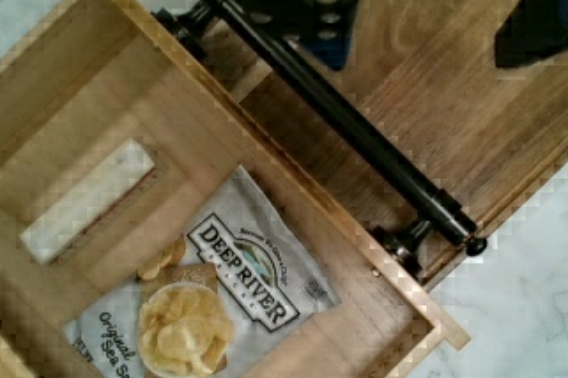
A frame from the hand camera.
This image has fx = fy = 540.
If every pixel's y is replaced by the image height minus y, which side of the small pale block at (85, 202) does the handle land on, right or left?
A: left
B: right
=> B
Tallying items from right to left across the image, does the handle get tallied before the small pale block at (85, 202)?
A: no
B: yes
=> B
